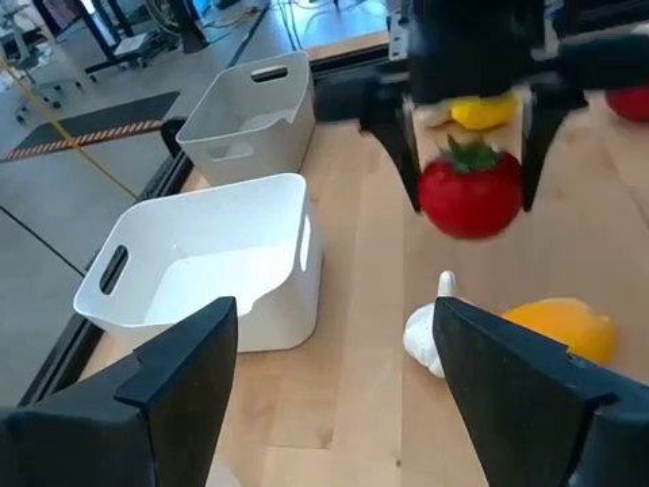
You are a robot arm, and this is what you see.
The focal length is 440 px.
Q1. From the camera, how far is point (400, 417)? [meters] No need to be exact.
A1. 0.30 meters

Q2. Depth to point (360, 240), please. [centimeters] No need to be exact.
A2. 43 centimeters

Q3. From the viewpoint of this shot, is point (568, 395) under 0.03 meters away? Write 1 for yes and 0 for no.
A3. 0

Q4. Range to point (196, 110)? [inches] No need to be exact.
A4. 22 inches

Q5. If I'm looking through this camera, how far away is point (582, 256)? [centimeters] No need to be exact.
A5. 35 centimeters

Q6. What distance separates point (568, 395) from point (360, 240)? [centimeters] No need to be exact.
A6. 36 centimeters

